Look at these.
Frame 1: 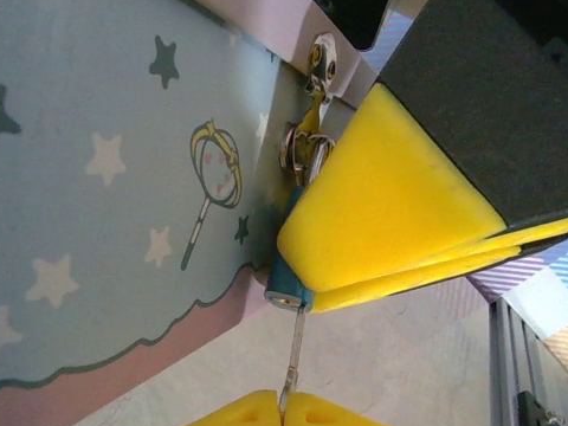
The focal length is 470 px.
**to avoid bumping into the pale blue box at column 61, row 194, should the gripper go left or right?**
Right.

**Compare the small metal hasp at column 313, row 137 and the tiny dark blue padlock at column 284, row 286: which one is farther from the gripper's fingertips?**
The small metal hasp.

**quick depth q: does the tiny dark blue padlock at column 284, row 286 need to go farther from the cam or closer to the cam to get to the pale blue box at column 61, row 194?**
Closer.

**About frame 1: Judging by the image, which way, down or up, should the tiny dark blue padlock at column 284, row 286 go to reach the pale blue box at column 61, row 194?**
Up.

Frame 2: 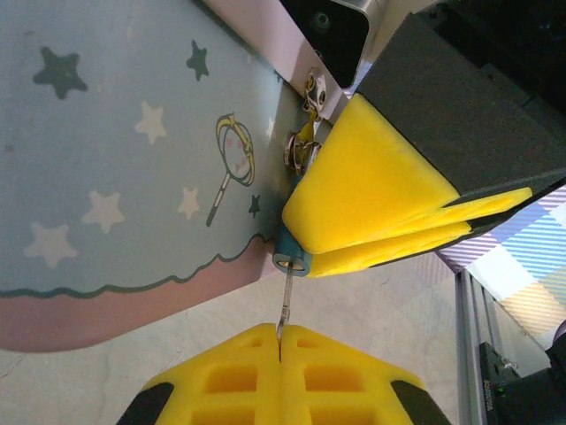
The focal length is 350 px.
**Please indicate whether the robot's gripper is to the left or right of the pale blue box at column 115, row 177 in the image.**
Right.

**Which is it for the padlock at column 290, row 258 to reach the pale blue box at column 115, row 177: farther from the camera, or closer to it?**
Closer.

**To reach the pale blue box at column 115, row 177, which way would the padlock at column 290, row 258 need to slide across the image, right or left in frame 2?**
Left.

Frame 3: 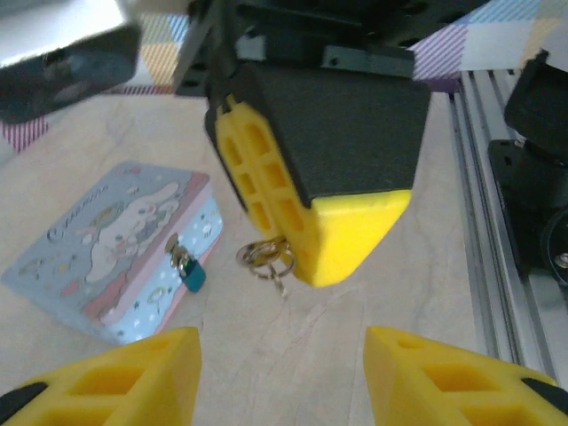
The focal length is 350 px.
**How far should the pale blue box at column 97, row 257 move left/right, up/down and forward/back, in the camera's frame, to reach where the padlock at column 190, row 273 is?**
7.2 centimetres right, 1.9 centimetres down, 3.6 centimetres forward.

